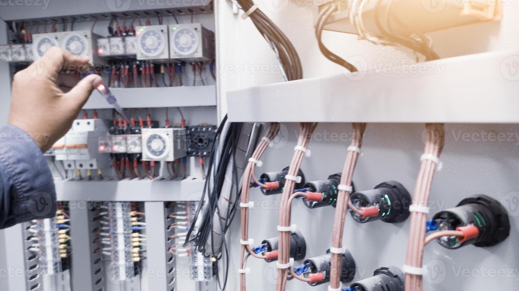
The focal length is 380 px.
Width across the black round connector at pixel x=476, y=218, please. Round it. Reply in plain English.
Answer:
3 centimeters wide.
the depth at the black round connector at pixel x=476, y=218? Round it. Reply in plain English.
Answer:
Somewhere near 25 centimeters.
